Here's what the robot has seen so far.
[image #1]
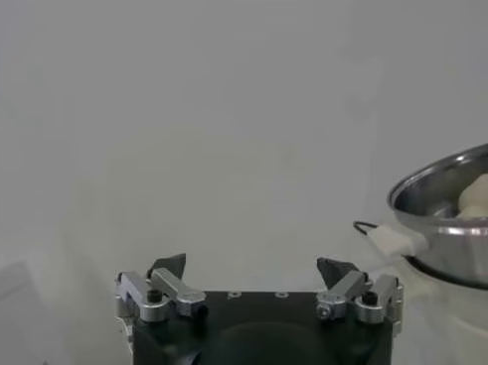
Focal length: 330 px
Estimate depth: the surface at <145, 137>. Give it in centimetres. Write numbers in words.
seventy centimetres
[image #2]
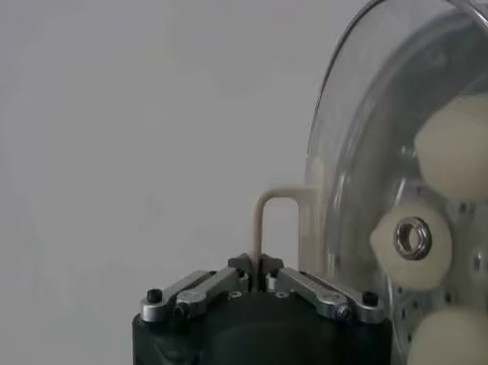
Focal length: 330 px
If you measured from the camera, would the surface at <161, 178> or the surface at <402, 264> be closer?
the surface at <402, 264>
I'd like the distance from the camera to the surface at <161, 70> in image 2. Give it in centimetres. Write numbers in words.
fifty-one centimetres
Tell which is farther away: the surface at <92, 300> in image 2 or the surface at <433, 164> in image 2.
the surface at <92, 300> in image 2
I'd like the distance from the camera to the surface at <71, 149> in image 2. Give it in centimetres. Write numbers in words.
fifty-two centimetres
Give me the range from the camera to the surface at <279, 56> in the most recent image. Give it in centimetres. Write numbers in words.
fifty-one centimetres
